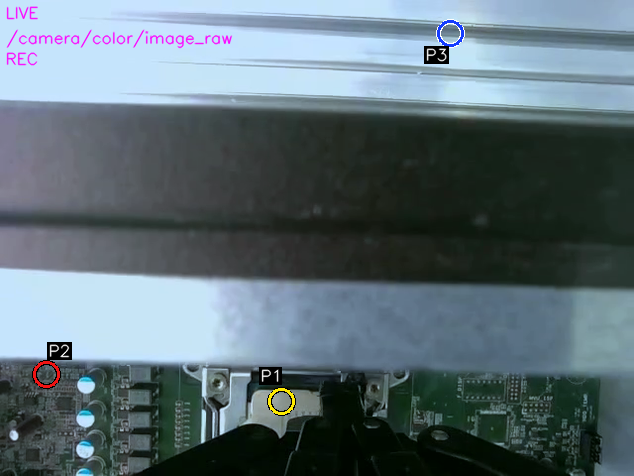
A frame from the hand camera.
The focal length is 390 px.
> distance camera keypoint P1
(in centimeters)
17.4 cm
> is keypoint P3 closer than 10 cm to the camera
no
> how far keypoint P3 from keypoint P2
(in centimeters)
25.3 cm
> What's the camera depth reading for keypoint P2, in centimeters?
18.0 cm
